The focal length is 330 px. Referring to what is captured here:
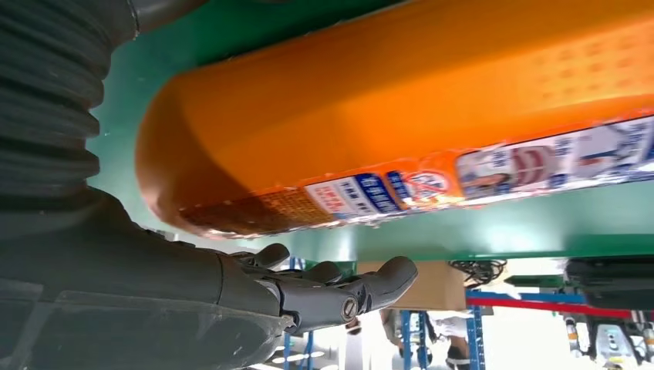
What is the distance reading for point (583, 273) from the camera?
60.5 cm

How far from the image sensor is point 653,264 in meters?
0.554

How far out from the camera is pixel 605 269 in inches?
23.08

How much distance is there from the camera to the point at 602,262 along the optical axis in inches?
23.24

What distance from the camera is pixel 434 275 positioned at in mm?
699
